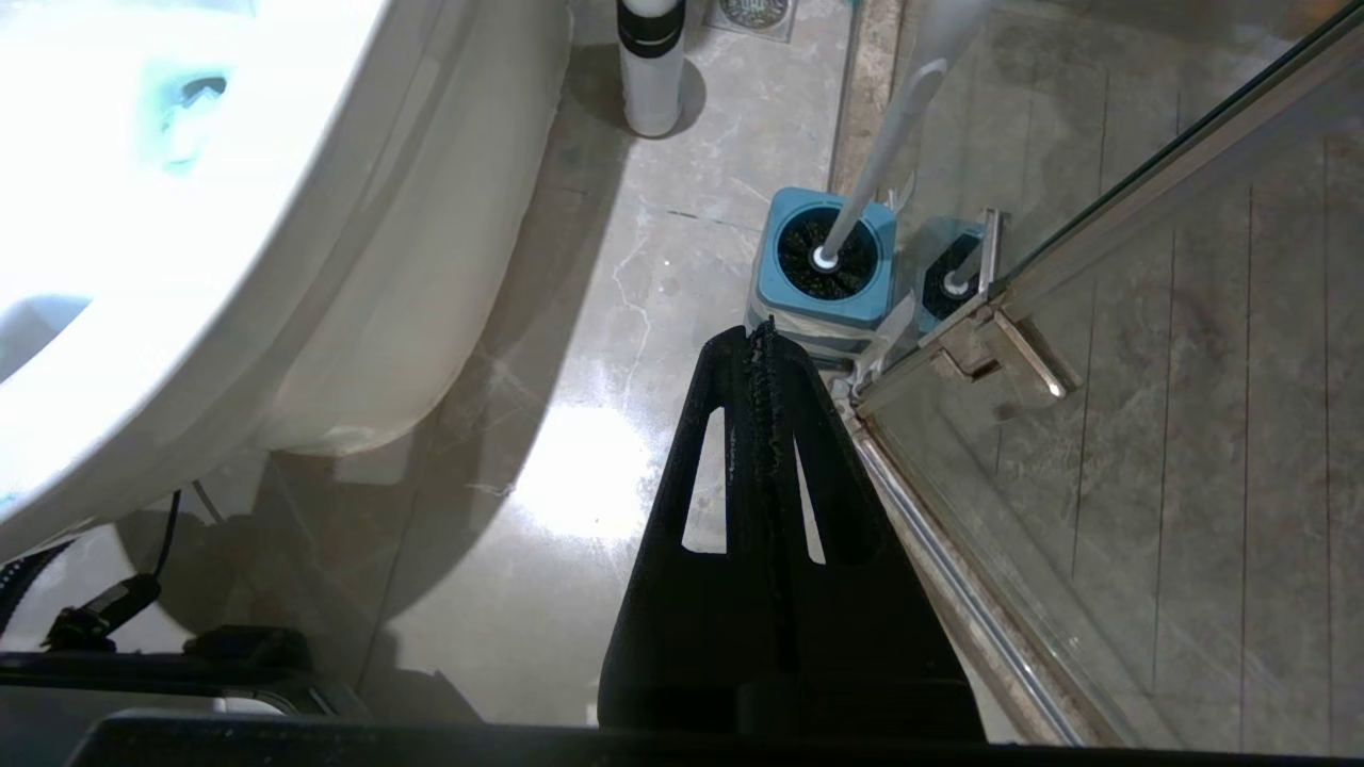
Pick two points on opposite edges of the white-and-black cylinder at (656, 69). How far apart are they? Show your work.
True size ≈ 5.9 cm
Opposite edges: (621, 69), (683, 69)
Size in pixels = 683 - 621 = 62 px
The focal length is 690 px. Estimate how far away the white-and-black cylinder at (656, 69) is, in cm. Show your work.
Depth = focal length * true size / size in pixels = 690 * 5.9 / 62 = 65.7 cm
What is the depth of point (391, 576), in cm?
62.6
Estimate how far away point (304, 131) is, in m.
0.278
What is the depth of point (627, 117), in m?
0.734
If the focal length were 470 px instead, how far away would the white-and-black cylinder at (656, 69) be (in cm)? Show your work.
Depth = focal length * true size / size in pixels = 470 * 5.9 / 62 = 44.7 cm
